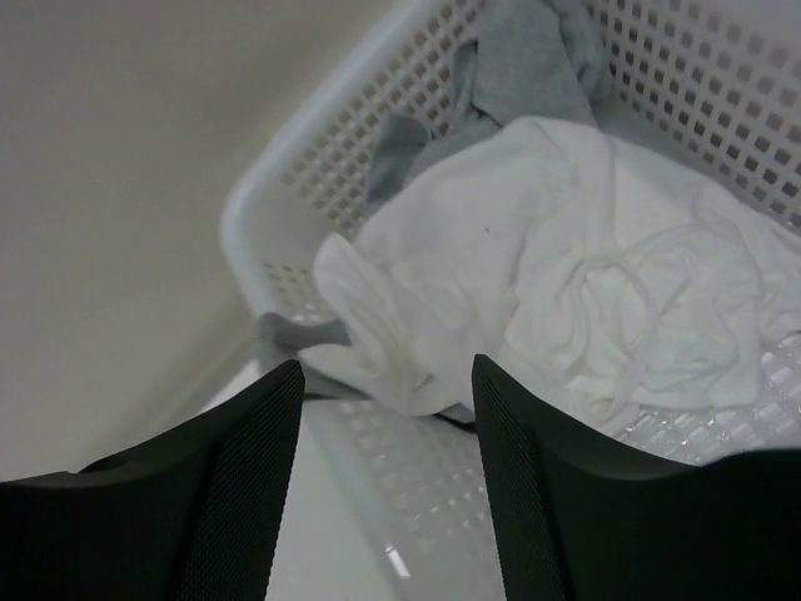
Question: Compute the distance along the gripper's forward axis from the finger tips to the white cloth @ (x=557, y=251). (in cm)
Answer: 11.2 centimetres

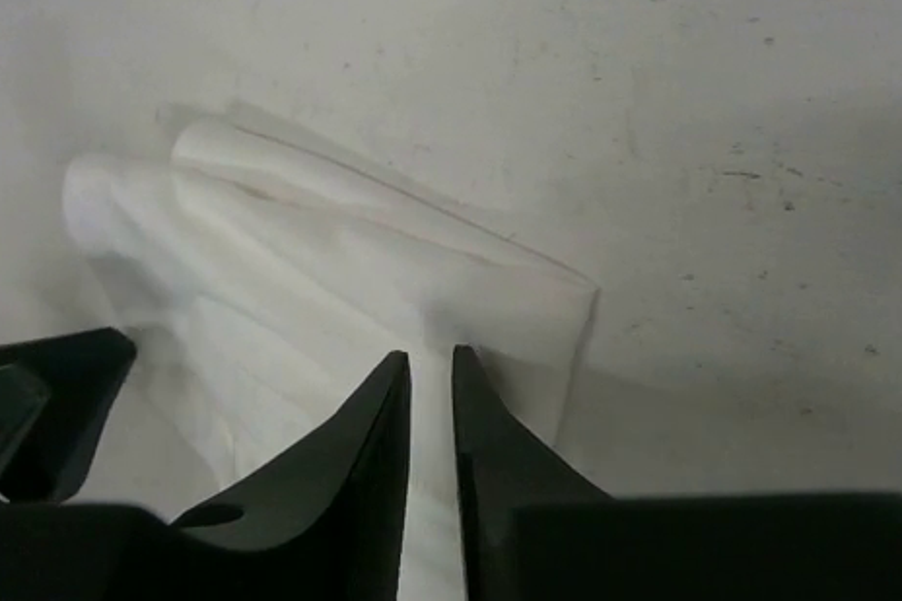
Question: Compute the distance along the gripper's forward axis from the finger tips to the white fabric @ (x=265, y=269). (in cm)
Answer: 4.6 centimetres

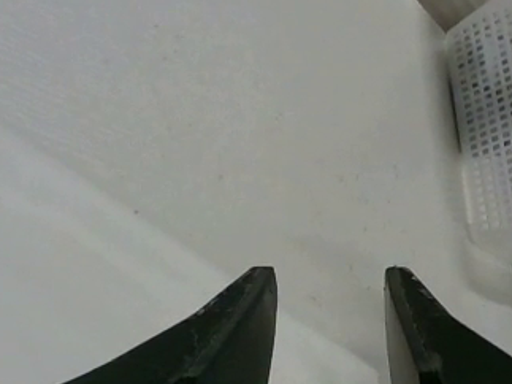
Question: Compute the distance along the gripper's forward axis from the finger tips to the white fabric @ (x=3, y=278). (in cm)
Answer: 4.1 centimetres

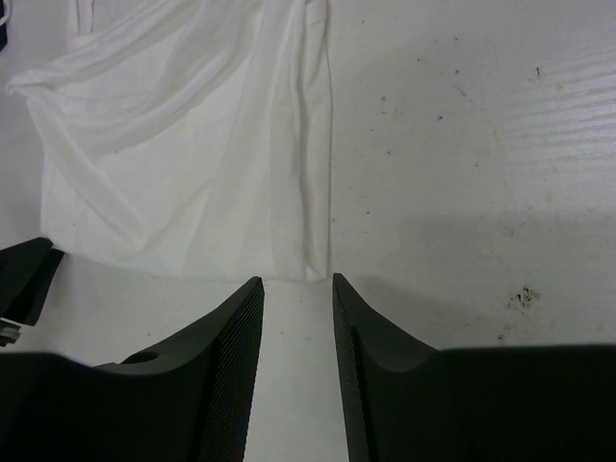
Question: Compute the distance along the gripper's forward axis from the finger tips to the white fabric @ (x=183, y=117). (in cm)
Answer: 13.8 centimetres

